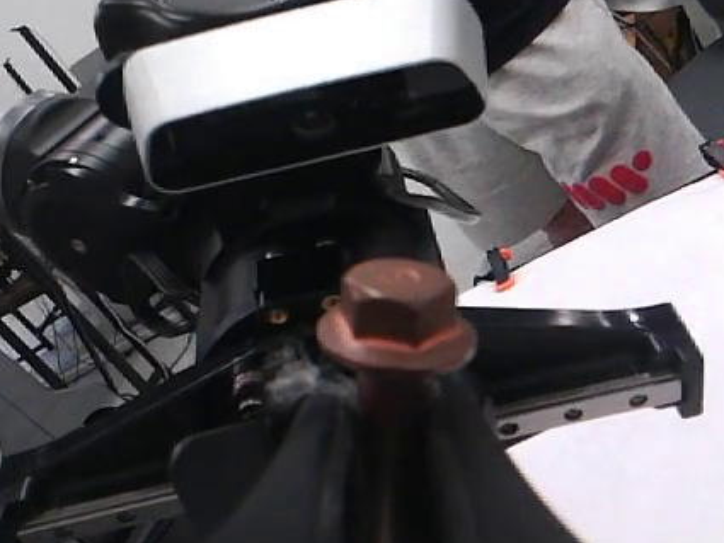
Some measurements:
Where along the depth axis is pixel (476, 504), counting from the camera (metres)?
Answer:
Roughly 0.088m.
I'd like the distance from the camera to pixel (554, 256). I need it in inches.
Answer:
27.0in or so.
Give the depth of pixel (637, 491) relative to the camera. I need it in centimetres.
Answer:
Roughly 44.9cm from the viewpoint.
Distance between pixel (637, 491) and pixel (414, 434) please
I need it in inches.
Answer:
Approximately 15.2in.
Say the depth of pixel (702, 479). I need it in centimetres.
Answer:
It's roughly 43.0cm from the lens.
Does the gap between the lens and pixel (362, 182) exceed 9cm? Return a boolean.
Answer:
True
